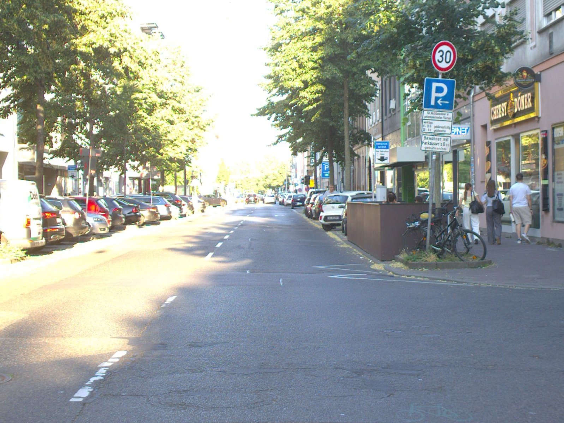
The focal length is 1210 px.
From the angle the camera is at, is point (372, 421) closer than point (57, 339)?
Yes

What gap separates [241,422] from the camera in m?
8.18

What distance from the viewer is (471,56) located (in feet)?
78.1

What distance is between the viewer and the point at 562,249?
93.2ft

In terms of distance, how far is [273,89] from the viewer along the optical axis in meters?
65.1

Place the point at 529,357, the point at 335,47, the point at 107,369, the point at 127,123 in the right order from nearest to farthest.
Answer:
the point at 107,369 → the point at 529,357 → the point at 335,47 → the point at 127,123

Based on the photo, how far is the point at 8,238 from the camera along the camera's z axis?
94.5 feet

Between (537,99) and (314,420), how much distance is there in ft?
78.6

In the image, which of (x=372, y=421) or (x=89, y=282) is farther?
(x=89, y=282)

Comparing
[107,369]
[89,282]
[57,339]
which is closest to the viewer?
[107,369]

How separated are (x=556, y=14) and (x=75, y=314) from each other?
18305 millimetres

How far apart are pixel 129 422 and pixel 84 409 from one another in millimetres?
716

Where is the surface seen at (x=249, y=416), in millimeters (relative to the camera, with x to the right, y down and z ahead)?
(-227, 1413, 8382)

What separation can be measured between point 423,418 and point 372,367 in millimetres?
2503

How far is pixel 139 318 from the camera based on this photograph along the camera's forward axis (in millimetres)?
14889

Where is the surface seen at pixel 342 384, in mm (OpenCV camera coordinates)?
(482, 1376, 9698)

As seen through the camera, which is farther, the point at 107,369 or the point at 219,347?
the point at 219,347

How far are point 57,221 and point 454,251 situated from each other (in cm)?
1229

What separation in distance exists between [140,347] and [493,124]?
27036 millimetres

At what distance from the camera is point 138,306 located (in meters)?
16.6

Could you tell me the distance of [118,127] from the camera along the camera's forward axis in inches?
2027

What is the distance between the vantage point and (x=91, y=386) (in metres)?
9.47

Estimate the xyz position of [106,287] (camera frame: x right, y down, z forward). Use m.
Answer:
(-2.94, 1.26, 20.25)
